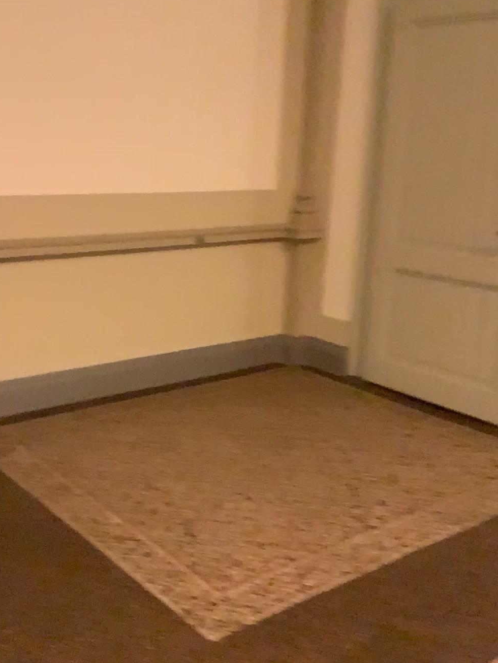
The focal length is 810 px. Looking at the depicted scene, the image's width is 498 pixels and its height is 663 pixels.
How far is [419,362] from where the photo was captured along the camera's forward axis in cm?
453

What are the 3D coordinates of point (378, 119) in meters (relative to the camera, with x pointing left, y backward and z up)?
(-0.71, -4.55, 1.17)

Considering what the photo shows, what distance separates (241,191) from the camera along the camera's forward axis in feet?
16.3

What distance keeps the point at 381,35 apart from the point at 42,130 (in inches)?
74.5

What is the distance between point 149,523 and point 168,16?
2.77 metres

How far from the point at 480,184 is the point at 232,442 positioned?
1780mm

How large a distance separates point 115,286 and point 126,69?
116cm

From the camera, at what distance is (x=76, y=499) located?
3.21m

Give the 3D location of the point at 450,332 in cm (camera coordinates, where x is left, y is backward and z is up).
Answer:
(-107, -436, -1)

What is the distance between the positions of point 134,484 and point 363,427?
52.4 inches

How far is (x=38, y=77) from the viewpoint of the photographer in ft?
13.1

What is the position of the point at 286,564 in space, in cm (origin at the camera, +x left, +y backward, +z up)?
(-13, -279, -81)

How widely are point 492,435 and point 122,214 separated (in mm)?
2268

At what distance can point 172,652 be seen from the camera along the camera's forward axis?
2.28 m

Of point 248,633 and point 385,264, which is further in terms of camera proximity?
point 385,264

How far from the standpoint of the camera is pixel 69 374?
14.5 feet

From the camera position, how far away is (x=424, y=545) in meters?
2.97

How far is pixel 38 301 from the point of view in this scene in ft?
13.9

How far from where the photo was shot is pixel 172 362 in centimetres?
482
